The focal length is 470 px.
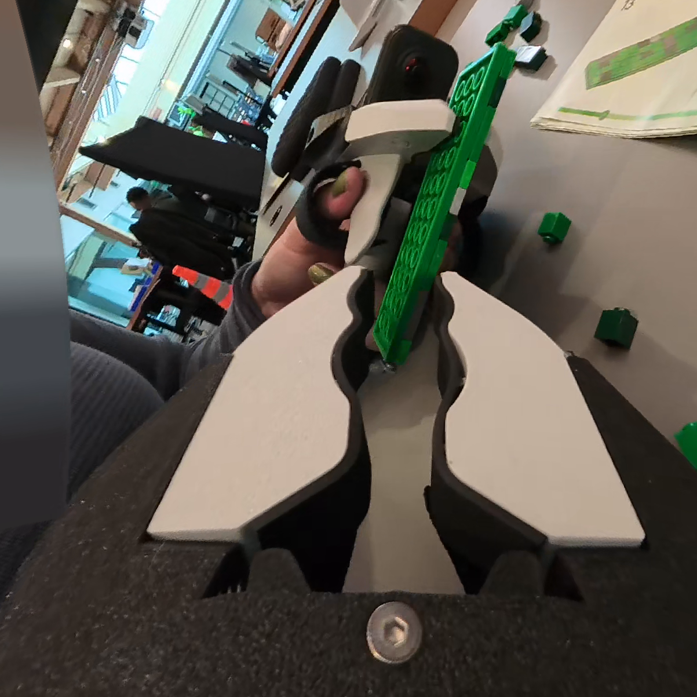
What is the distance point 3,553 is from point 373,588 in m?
0.147

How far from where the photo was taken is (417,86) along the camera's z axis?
0.833ft

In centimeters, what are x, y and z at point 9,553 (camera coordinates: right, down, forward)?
(-13.0, 7.8, 21.0)

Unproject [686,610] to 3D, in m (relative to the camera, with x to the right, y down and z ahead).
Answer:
(0.040, 0.031, 0.053)

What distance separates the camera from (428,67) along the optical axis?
0.250 meters

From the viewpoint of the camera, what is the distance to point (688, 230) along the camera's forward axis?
0.435 ft

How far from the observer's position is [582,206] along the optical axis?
177mm

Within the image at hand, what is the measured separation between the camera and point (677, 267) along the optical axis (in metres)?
0.132

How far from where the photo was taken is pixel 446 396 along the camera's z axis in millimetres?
96

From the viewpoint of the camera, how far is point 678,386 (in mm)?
120

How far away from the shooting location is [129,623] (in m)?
0.060

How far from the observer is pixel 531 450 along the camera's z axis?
7.3 cm

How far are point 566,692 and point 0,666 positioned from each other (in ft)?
0.194

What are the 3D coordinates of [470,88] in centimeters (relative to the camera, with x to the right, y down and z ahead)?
(3.8, -8.0, 13.3)

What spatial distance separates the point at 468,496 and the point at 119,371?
264 millimetres
